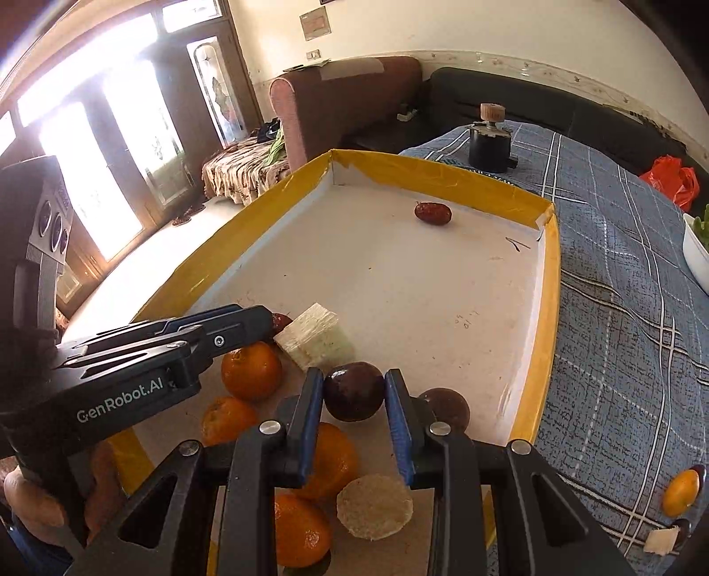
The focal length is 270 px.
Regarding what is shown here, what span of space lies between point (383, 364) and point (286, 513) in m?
0.095

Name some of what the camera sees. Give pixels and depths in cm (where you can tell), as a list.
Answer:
- small orange fruit [680,488]
- dark purple passion fruit [353,395]: 11.0 cm
- white chunk [660,541]

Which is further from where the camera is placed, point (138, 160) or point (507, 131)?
point (138, 160)

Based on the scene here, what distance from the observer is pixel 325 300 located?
0.186m

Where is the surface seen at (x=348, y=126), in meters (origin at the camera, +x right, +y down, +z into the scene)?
(-0.009, -0.880, 1.132)

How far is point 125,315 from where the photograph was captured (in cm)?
146.7

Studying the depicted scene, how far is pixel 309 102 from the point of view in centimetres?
91.9

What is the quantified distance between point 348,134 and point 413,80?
63.3cm

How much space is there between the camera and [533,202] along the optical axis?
0.180 metres

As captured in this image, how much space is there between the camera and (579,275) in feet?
0.547

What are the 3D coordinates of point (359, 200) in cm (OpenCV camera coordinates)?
(0.9, -10.3, 25.2)

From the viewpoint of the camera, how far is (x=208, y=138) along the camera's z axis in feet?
7.156

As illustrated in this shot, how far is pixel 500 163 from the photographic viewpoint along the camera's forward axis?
282mm

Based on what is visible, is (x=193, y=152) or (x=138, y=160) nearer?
(x=138, y=160)

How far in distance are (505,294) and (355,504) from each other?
0.524 ft

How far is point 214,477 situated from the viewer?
61mm

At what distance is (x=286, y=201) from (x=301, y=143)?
1061mm

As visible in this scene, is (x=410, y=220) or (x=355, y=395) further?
(x=410, y=220)
